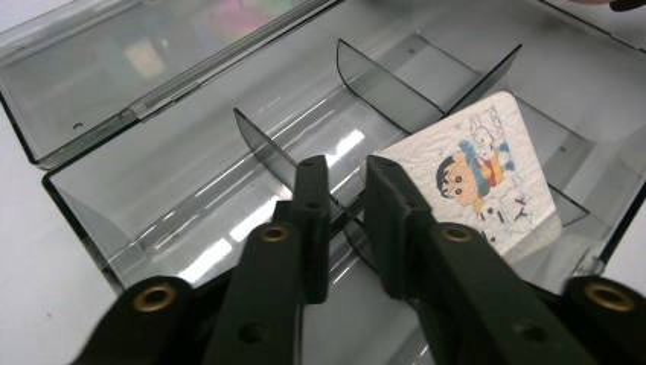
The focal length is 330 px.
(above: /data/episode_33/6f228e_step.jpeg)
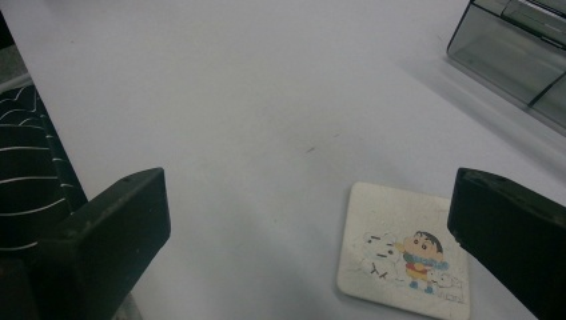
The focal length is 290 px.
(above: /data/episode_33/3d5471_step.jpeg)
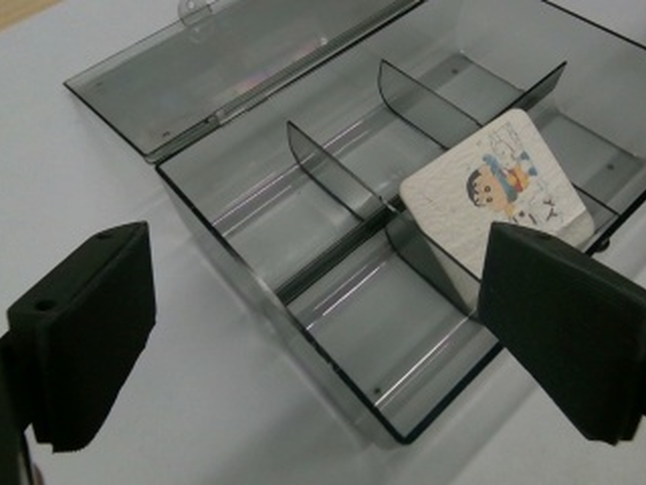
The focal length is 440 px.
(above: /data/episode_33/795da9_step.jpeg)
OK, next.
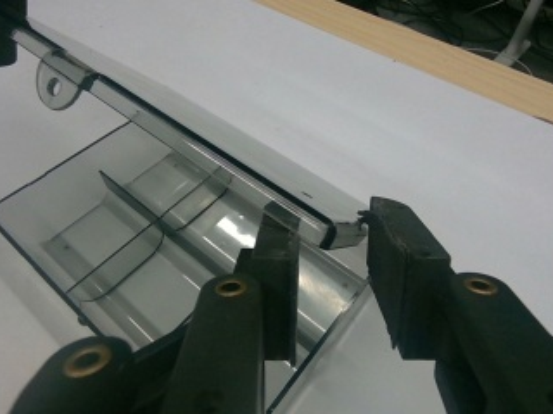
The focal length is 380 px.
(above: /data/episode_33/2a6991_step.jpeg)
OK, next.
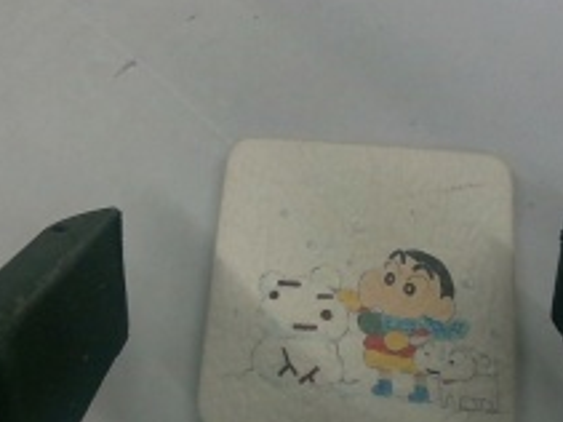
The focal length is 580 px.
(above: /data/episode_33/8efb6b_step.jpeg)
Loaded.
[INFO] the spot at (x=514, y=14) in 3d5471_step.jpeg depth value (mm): 161
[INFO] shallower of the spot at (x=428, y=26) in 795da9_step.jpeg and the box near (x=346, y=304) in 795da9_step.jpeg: box near (x=346, y=304) in 795da9_step.jpeg
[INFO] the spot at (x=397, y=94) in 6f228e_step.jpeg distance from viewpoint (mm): 143
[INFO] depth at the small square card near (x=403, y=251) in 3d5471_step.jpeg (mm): 141
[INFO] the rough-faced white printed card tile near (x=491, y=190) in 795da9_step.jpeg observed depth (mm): 168
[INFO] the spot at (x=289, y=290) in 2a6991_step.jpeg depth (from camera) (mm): 77
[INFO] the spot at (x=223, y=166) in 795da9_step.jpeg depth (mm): 210
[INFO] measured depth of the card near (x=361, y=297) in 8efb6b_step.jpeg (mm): 114
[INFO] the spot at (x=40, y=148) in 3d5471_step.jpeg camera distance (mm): 186
